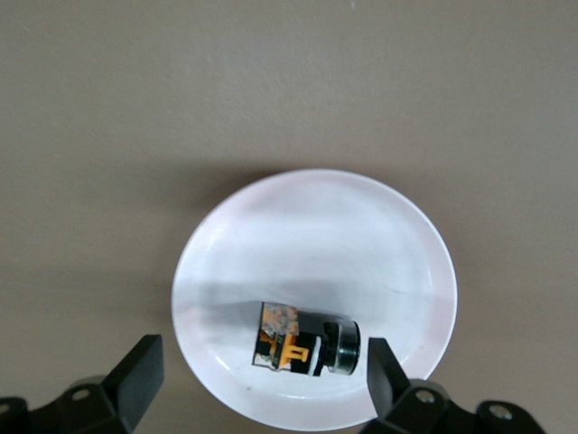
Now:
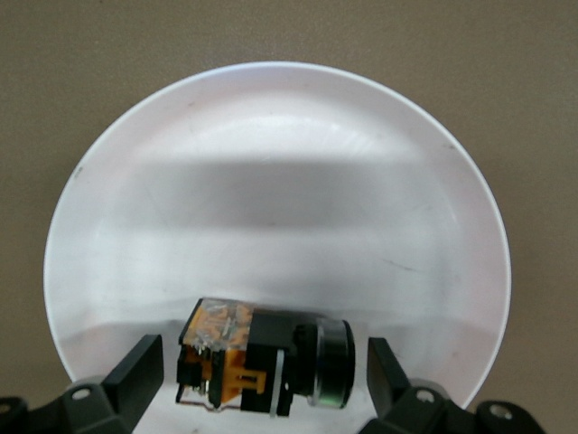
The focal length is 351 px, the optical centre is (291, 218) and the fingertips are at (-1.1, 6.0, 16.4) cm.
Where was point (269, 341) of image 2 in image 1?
[311, 331]
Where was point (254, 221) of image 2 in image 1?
[302, 255]
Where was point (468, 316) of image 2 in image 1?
[431, 324]
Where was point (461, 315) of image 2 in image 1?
[426, 323]
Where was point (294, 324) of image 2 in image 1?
[323, 321]
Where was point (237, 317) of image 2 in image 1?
[288, 315]
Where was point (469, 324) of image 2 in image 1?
[431, 329]
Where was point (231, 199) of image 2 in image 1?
[288, 241]
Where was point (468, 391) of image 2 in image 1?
[426, 371]
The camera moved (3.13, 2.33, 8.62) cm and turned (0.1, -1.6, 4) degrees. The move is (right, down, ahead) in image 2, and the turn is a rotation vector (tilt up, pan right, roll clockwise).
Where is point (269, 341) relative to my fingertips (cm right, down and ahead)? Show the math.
Same point in image 1: (311, 331)
Lens distortion: small
Corrected for the turn = (311, 331) rotated by (-0.1, 1.6, -4) degrees = (329, 330)
Parallax in x = 329 − 269 = 60 px
Pixels from centre = 329 − 291 = 38 px
Depth = (focal length × move right − pixels from centre × move ahead) ÷ parallax = (351 × 3.13 − 38 × 8.62) ÷ 60 = (1098.63 − 327.56) ÷ 60 = 771.07 ÷ 60 = 12.9 cm
Right of the camera = (x − centre x) × depth ÷ focal length = (269 − 291) × 12.9 ÷ 351 = -0.8 cm
Down from the camera = (y − centre y) × depth ÷ focal length = (341 − 218) × 12.9 ÷ 351 = 4.5 cm
From the fingertips = (right, down, depth) − fingertips = (-0.8, 4.5, 12.9) − (-1.1, 6.0, 16.4) = (0.3, -1.5, -3.5) cm
Between the fingers? no
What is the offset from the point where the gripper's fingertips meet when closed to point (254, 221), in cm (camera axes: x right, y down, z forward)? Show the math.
Same point in image 1: (302, 255)
Lens distortion: small
Corrected for the turn = (302, 255) rotated by (-0.1, 1.6, -4) degrees = (314, 254)
Parallax in x = 314 − 254 = 60 px
Pixels from centre = 314 − 291 = 23 px
Depth = (focal length × move right − pixels from centre × move ahead) ÷ parallax = (351 × 3.13 − 23 × 8.62) ÷ 60 = (1098.63 − 198.26) ÷ 60 = 900.37 ÷ 60 = 15.0 cm
Right of the camera = (x − centre x) × depth ÷ focal length = (254 − 291) × 15.0 ÷ 351 = -1.6 cm
Down from the camera = (y − centre y) × depth ÷ focal length = (221 − 218) × 15.0 ÷ 351 = 0.1 cm
From the fingertips = (right, down, depth) − fingertips = (-1.6, 0.1, 15.0) − (-1.1, 6.0, 16.4) = (-0.5, -5.9, -1.4) cm
Between the fingers? no
